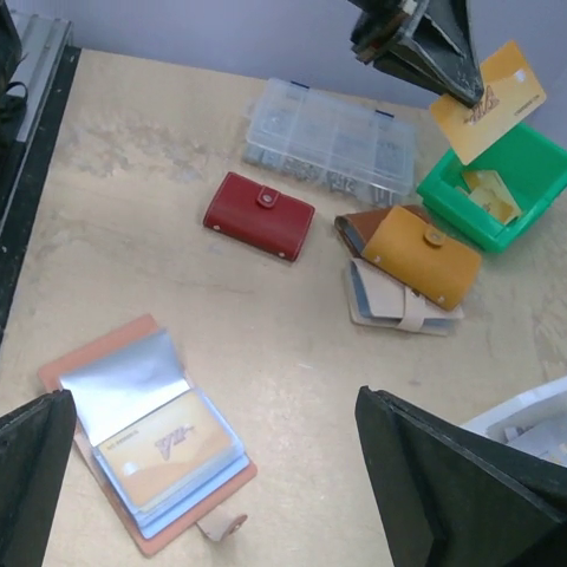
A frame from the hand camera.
**relative to the red pouch, is the gold card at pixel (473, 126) left or right in the picture?**
right

**On the screen, to get to the gold card, which vertical direction does the red pouch need to take?**
up

